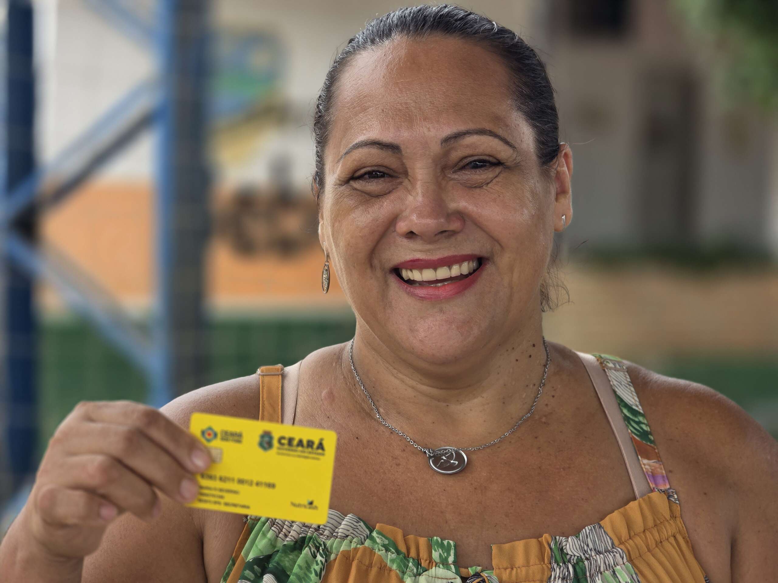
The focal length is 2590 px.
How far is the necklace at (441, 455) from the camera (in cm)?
164.0
